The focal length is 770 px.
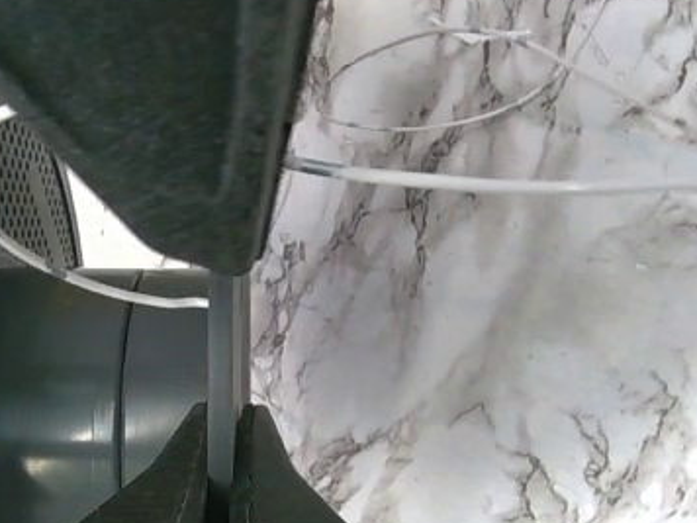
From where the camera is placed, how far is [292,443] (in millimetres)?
354

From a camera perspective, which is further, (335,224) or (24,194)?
(335,224)

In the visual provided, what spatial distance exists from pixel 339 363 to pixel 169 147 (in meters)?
0.273

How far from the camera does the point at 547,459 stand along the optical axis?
29.6 cm

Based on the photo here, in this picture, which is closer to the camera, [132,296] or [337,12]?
[132,296]

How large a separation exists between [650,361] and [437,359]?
79 mm

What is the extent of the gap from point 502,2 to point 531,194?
0.070 m

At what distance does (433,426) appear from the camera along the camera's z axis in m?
0.318

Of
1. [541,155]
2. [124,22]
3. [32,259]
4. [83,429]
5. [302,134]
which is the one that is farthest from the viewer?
[302,134]

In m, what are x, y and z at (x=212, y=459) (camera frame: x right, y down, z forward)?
(-0.020, 0.028, 0.107)

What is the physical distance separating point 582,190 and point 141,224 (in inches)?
9.00

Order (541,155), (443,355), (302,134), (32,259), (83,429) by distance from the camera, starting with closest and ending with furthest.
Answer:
(83,429) → (32,259) → (541,155) → (443,355) → (302,134)

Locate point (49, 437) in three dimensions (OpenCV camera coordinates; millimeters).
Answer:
(-62, 37, 152)

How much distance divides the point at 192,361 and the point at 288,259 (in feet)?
0.621

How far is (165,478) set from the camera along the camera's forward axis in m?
0.098

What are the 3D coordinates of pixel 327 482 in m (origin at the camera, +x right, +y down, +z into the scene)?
(-0.010, 0.102, 0.347)

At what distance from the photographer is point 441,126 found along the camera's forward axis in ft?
1.005

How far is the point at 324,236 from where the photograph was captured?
337mm

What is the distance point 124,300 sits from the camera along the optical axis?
16.6 cm

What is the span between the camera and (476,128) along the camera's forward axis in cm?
30.0

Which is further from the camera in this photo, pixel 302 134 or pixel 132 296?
pixel 302 134

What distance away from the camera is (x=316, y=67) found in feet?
1.090

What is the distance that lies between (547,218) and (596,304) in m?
0.036
